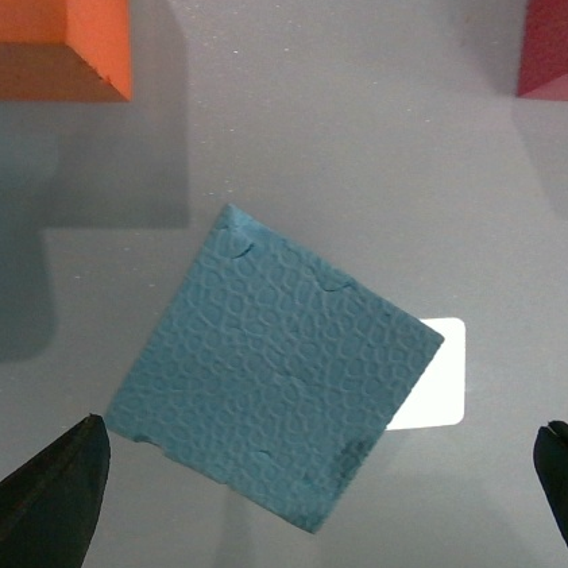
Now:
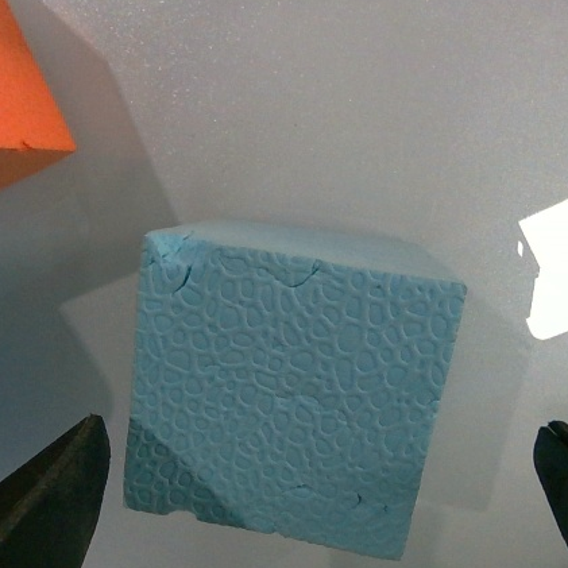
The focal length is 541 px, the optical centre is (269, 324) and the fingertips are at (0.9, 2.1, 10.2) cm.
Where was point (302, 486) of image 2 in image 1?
[265, 451]
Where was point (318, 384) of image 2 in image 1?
[312, 373]
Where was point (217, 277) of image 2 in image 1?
[273, 261]
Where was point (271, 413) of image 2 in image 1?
[266, 384]
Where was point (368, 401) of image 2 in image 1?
[344, 399]
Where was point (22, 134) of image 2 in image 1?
[111, 69]
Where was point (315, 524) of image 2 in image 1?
[262, 486]
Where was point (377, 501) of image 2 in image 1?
[318, 480]
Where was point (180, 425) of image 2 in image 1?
[185, 368]
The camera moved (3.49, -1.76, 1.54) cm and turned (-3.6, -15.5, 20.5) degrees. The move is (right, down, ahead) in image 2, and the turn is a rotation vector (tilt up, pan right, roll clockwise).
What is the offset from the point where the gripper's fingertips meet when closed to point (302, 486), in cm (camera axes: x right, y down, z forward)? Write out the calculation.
Same point in image 1: (265, 451)
Lens distortion: small
Corrected for the turn = (265, 451) rotated by (3.6, 15.5, -20.5) degrees = (452, 388)
Shift in x = 452 - 302 = 150 px
Pixels from centre = 452 - 269 = 183 px
Depth = (focal length · move right - pixels from centre · move ahead) / shift = (541 · 3.49 - 183 · 1.54) / 150 = (1888.09 - 281.82) / 150 = 1606.27 / 150 = 10.7 cm
Right of the camera = (x - centre x) · depth / focal length = (302 - 269) · 10.7 / 541 = 0.7 cm
Down from the camera = (y - centre y) · depth / focal length = (486 - 324) · 10.7 / 541 = 3.2 cm
From the fingertips = (right, down, depth) - fingertips = (0.7, 3.2, 10.7) - (0.9, 2.1, 10.2) = (-0.2, 1.1, 0.5) cm
Between the fingers? maybe
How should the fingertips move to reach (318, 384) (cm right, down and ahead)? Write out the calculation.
Same point in image 1: (312, 373)
Lens distortion: small
Corrected for the turn = (312, 373) rotated by (3.6, 15.5, -20.5) degrees = (472, 295)
Shift in x = 472 - 318 = 154 px
Pixels from centre = 472 - 269 = 203 px
Depth = (focal length · move right - pixels from centre · move ahead) / shift = (541 · 3.49 - 203 · 1.54) / 154 = (1888.09 - 312.62) / 154 = 1575.47 / 154 = 10.2 cm
Right of the camera = (x - centre x) · depth / focal length = (318 - 269) · 10.2 / 541 = 0.9 cm
Down from the camera = (y - centre y) · depth / focal length = (384 - 324) · 10.2 / 541 = 1.1 cm
From the fingertips = (right, down, depth) - fingertips = (0.9, 1.1, 10.2) - (0.9, 2.1, 10.2) = (0.0, -1.0, 0.0) cm
Between the fingers? maybe
